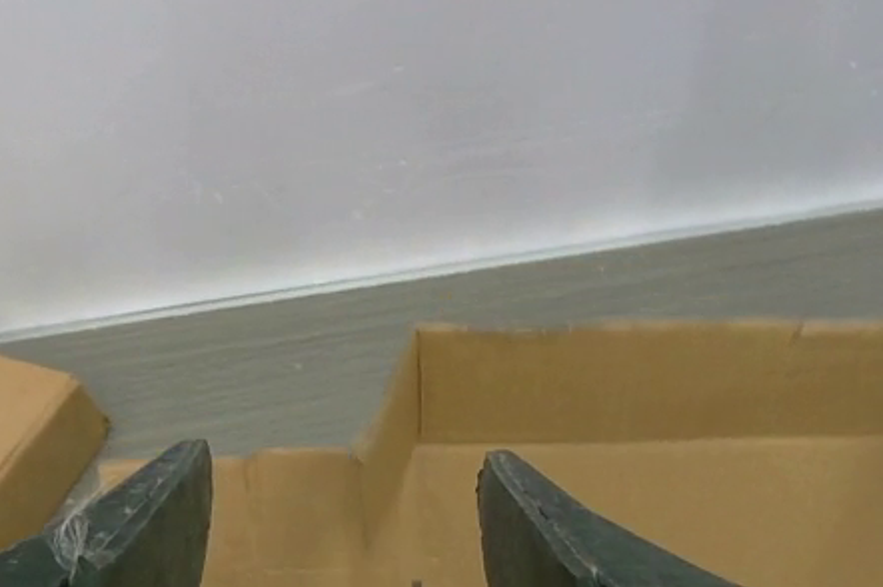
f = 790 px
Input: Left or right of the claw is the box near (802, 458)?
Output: Right, as far as I can tell.
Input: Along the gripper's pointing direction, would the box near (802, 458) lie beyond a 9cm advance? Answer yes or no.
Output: No.
